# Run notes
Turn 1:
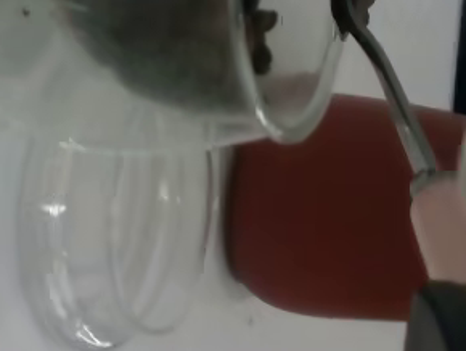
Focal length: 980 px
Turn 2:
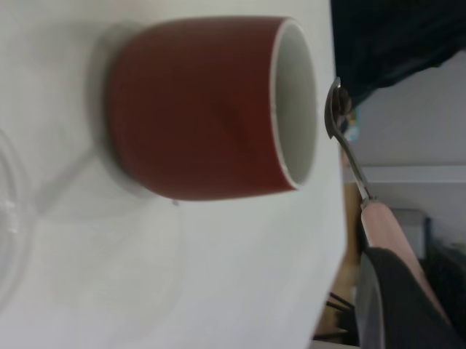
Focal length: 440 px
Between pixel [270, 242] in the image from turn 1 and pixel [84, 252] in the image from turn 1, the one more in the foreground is pixel [84, 252] in the image from turn 1.
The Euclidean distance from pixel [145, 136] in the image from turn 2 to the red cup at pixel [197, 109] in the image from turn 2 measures 3 centimetres.
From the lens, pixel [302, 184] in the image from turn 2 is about 21 centimetres away.
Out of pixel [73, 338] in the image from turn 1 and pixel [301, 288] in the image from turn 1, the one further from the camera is pixel [301, 288] in the image from turn 1.
